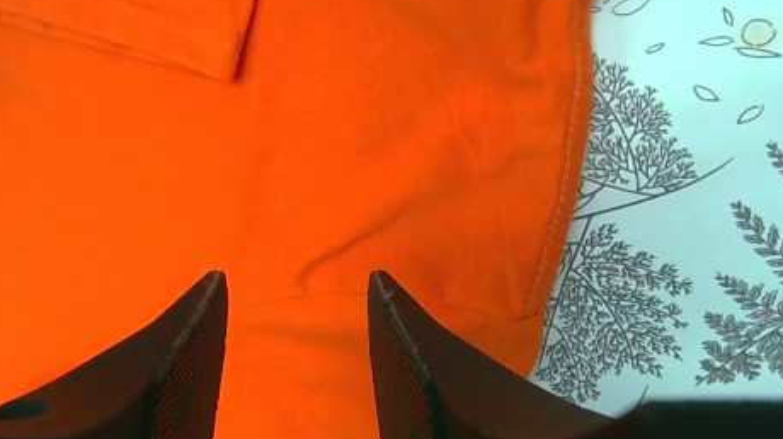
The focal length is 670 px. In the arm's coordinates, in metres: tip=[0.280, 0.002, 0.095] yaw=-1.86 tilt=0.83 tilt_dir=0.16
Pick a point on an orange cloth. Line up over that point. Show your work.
Orange cloth: pixel (269, 39)
Spot straight below the gripper: (402, 226)
Error right in the image ≈ -0.050 m
Error up in the image ≈ 0.061 m
Image right, in the arm's axes = (cos(yaw), sin(yaw)) = (cos(-1.86), sin(-1.86)) = (-0.285, -0.958)
Image up, in the arm's axes = (-sin(yaw), cos(yaw)) = (0.958, -0.285)
Move = error right × image right + error up × image up = -0.050 × (-0.285, -0.958) + 0.061 × (0.958, -0.285) = (0.073, 0.031) m
New position = tip + move = (0.280, 0.002) + (0.073, 0.031) = (0.353, 0.033) m
Distance to move = √(0.073² + 0.031²) = 0.079 m
Lined up before the move (within 0.02 m)? 0.079 ≥ 0.02, so no
